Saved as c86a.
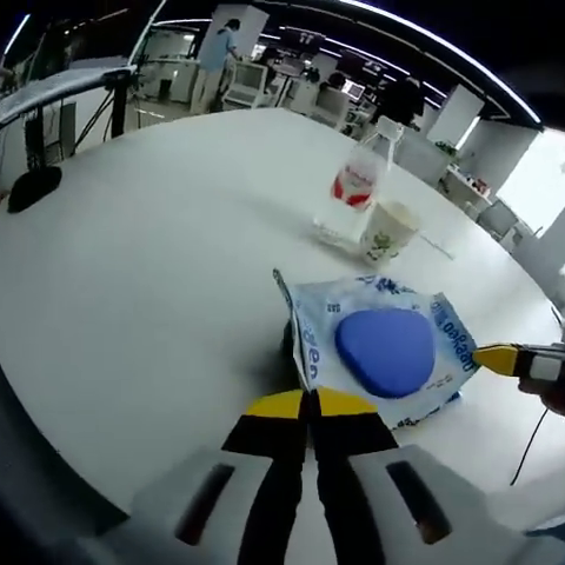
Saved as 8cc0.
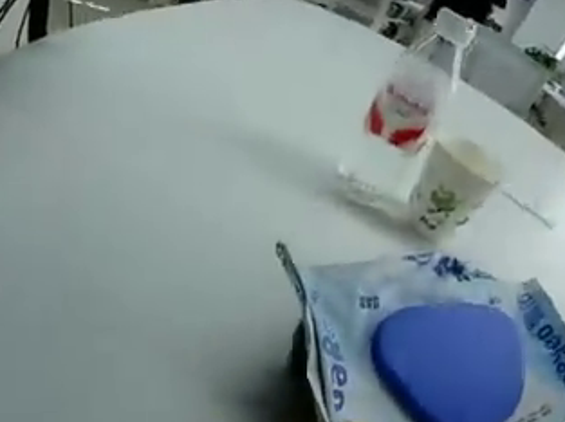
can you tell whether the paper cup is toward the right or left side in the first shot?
Right
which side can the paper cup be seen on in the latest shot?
Right
